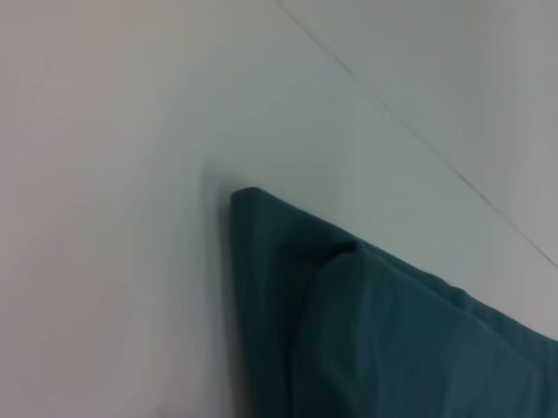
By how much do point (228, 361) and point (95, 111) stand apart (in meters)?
0.107

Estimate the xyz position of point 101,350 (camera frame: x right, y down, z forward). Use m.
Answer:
(-0.055, 0.045, 0.173)

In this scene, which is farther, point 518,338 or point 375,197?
point 518,338

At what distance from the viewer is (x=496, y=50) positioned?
1.870ft

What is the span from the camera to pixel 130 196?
19.8cm

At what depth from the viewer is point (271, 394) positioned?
0.211 metres

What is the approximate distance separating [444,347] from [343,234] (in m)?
0.072

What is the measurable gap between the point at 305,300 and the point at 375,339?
0.109ft

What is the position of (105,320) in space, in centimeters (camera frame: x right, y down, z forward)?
(-5.5, 3.6, 17.7)

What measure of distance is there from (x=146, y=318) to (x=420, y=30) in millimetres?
358

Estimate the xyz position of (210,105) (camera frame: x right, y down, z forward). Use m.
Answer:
(-0.029, -0.049, 0.243)

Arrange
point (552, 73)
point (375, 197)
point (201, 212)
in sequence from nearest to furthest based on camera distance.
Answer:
1. point (201, 212)
2. point (375, 197)
3. point (552, 73)

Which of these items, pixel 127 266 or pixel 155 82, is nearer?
pixel 127 266

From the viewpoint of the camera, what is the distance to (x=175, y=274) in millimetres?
201

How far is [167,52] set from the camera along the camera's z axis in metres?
0.235

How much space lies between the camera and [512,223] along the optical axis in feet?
1.488

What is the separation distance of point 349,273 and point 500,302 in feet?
0.713

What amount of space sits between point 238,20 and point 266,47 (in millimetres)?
20

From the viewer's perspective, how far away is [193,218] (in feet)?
0.706

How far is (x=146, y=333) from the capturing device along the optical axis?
7.30 inches

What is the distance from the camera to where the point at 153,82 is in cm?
22.3

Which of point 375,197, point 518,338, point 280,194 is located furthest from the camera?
point 518,338

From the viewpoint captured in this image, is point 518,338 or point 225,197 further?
point 518,338
